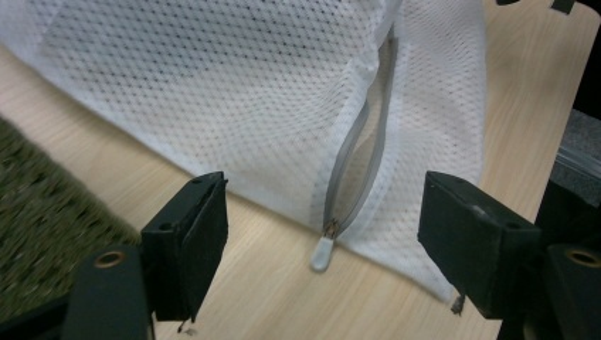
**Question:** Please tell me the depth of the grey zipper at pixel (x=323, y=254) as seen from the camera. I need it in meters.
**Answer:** Around 0.180m.

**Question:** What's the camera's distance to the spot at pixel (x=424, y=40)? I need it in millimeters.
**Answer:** The camera is 282mm from the spot at pixel (x=424, y=40).

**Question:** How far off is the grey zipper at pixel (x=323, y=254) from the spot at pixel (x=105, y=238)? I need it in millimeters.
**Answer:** It comes to 120mm.

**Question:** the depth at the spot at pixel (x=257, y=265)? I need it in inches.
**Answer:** That's 7.0in.

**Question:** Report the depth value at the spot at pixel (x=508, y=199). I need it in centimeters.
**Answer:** 21.7cm, roughly.

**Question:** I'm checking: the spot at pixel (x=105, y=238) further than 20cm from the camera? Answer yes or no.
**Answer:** no

